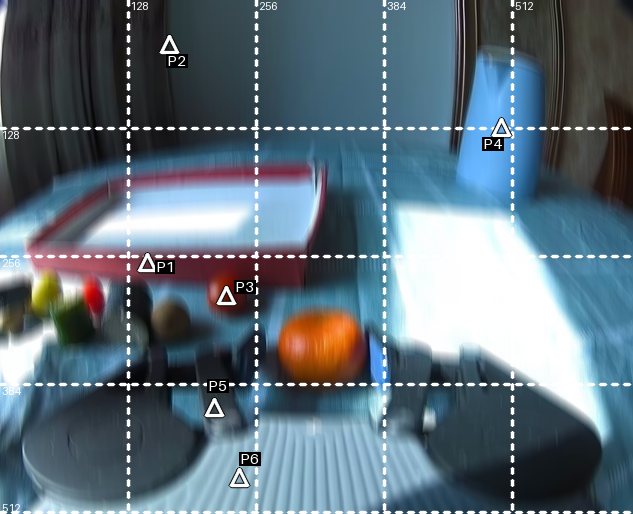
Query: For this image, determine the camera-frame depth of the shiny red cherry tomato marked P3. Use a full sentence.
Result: The camera is 18 centimeters from the shiny red cherry tomato marked P3.
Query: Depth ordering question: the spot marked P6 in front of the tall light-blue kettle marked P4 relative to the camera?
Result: yep
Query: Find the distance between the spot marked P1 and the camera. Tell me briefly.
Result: About 20 centimeters.
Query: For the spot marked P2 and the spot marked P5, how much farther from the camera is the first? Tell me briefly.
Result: Around 92 centimeters, I think.
